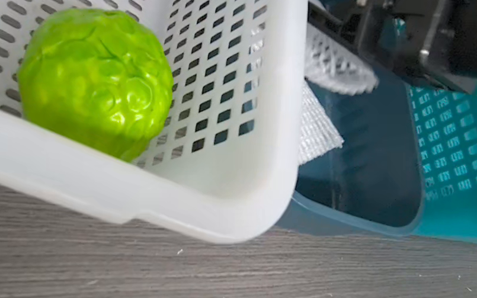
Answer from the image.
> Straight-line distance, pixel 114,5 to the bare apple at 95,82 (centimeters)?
12.8
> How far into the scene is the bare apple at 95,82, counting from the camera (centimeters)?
15.1
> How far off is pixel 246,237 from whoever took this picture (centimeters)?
13.4
